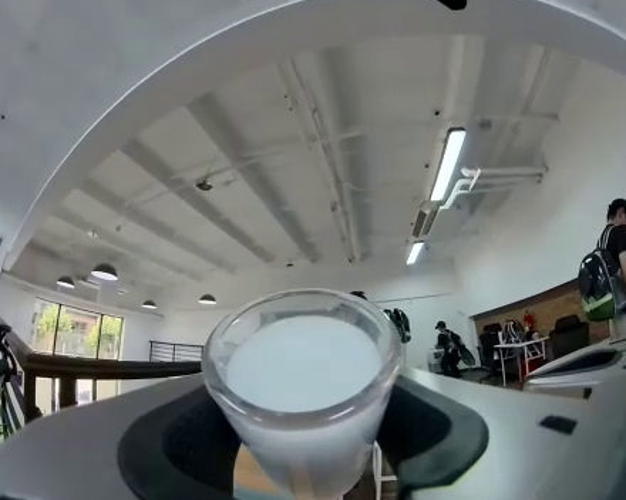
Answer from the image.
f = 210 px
pixel 253,102 camera distance - 2.22 m.
pixel 382,237 depth from viewpoint - 5.15 m.
camera-to-pixel 346,114 distance - 2.28 m.
distance from camera to pixel 161,203 - 3.80 m.
estimated 3D distance, pixel 416,134 to pixel 346,114 - 0.95 m.
more distant of pixel 416,134 / pixel 170,202 - Pixel 170,202.
measured depth of pixel 216,107 - 2.20 m.
true distance pixel 253,102 to pixel 161,203 - 2.97 m.
